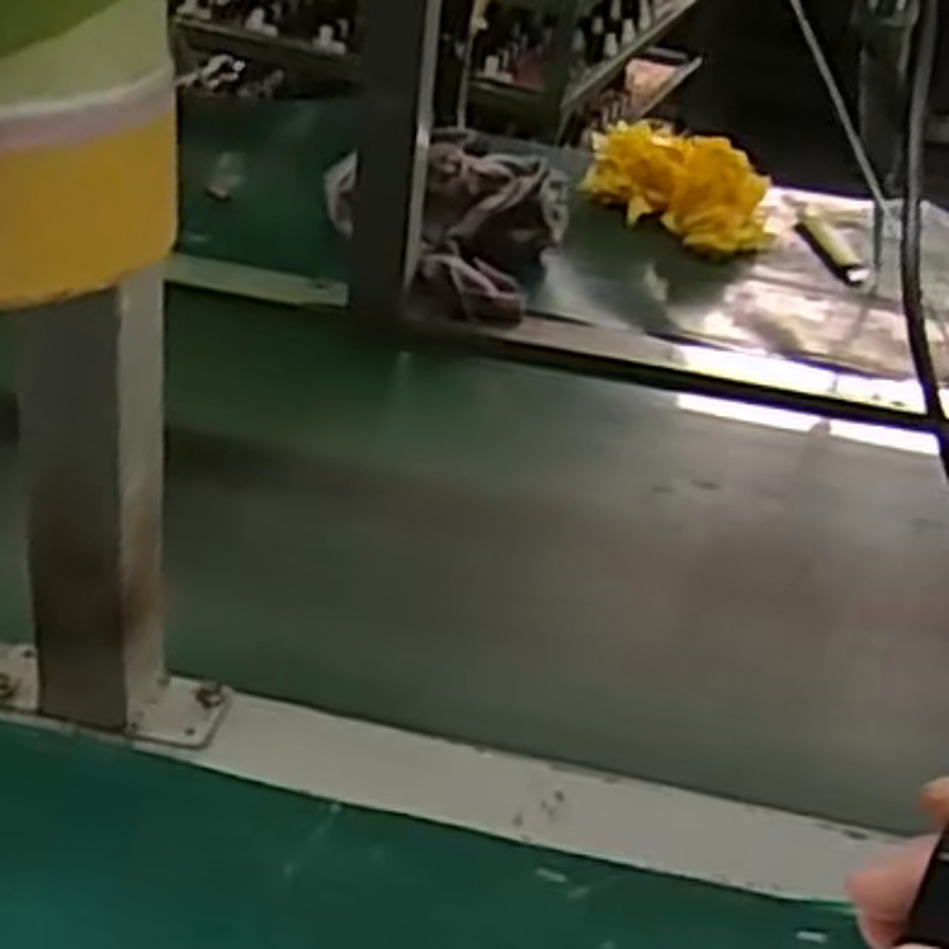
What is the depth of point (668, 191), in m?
1.136
